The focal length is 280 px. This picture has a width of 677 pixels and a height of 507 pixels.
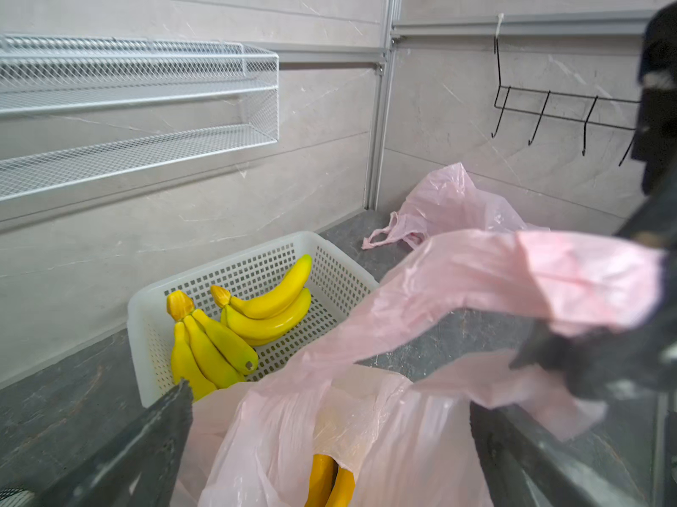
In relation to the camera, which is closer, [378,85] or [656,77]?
[656,77]

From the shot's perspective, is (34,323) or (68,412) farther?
(34,323)

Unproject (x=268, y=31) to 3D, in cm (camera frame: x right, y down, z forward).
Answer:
(-13.7, -40.9, 53.6)

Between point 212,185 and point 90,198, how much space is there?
0.653 feet

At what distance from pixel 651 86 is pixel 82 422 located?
0.612 m

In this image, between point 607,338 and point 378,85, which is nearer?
point 607,338

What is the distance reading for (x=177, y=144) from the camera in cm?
43.8

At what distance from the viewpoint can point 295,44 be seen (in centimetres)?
58.4

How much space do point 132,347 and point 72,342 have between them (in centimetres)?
24.4

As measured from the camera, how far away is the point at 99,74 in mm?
355

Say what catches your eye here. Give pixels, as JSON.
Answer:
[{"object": "pink bag", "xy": [387, 438]}]

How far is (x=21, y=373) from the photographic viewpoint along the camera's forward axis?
17.69 inches

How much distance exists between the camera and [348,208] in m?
0.940

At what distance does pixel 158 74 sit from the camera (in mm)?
403

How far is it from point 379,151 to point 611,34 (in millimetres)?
538

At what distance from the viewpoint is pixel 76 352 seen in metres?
0.477

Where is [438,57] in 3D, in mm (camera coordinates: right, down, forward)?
(247, -456, 689)

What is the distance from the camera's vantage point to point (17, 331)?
1.437 ft
